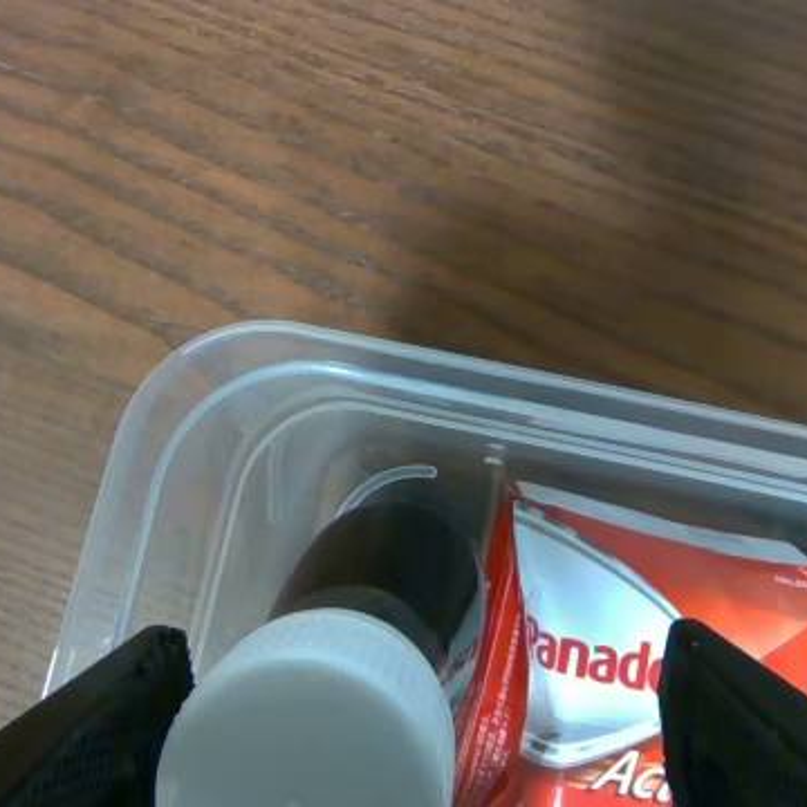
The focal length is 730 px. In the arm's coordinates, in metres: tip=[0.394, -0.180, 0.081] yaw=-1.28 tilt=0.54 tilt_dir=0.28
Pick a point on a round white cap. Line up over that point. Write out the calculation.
Round white cap: pixel (314, 718)
Where the gripper would land: (399, 663)
Gap right in the picture ≈ -0.008 m
Gap up in the picture ≈ 0.002 m
Picture right, in the arm's axes = (cos(yaw), sin(yaw)) = (cos(-1.28), sin(-1.28)) = (0.287, -0.958)
Picture up, in the arm's axes = (-sin(yaw), cos(yaw)) = (0.958, 0.287)
Move = gap right * picture right + gap up * picture up = -0.008 * (0.287, -0.958) + 0.002 * (0.958, 0.287) = (0.000, 0.008) m
Target = tip + move = (0.394, -0.180) + (0.000, 0.008) = (0.394, -0.172) m
Length of the move = sqrt(0.000^2 + 0.008^2) = 0.008 m
Already lined up (within 0.02 m)? 0.008 < 0.02, so yes
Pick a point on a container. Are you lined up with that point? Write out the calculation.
Container: pixel (290, 415)
Where the gripper would land: (399, 663)
Gap right in the picture ≈ -0.029 m
Gap up in the picture ≈ 0.039 m
Picture right, in the arm's axes = (cos(yaw), sin(yaw)) = (cos(-1.28), sin(-1.28)) = (0.287, -0.958)
Picture up, in the arm's axes = (-sin(yaw), cos(yaw)) = (0.958, 0.287)
Move = gap right * picture right + gap up * picture up = -0.029 * (0.287, -0.958) + 0.039 * (0.958, 0.287) = (0.029, 0.039) m
Target = tip + move = (0.394, -0.180) + (0.029, 0.039) = (0.423, -0.141) m
Length of the move = sqrt(0.029^2 + 0.039^2) = 0.049 m
Lined up (within 0.02 m)? 0.049 >= 0.02, so no
